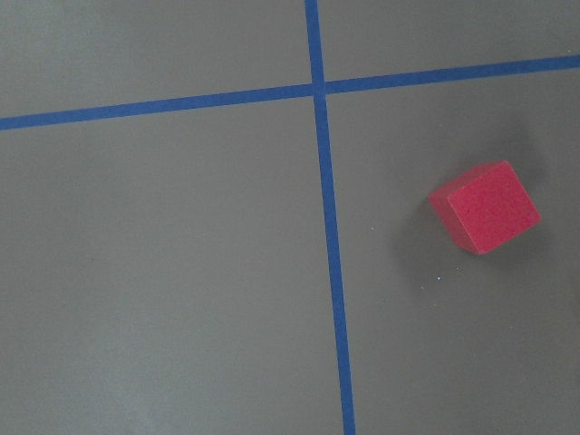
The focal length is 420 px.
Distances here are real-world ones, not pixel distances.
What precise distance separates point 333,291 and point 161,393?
0.17 m

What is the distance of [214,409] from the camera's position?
366mm

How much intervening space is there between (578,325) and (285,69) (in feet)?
1.05

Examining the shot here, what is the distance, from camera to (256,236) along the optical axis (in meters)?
0.35

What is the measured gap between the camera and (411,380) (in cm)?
35.7

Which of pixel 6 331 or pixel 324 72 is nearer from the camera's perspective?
pixel 324 72

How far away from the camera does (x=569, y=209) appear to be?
34.0 centimetres

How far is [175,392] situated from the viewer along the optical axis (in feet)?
1.20

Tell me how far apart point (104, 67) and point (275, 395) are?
31.1cm

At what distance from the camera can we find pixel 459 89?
336mm

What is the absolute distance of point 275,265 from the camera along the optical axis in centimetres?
35.3

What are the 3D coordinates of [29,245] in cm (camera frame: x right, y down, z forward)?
(-22.5, 2.2, 36.2)

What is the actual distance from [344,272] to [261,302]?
7.5cm

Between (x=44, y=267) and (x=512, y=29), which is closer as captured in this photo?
(x=512, y=29)

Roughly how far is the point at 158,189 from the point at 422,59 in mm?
240

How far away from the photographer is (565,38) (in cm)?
32.9

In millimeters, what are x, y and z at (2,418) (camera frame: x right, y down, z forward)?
(-259, 179, 376)

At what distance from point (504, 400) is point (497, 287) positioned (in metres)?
0.10

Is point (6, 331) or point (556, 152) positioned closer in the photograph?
point (556, 152)

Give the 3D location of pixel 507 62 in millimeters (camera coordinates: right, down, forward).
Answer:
(173, -125, 333)

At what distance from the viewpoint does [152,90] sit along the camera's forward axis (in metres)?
0.35
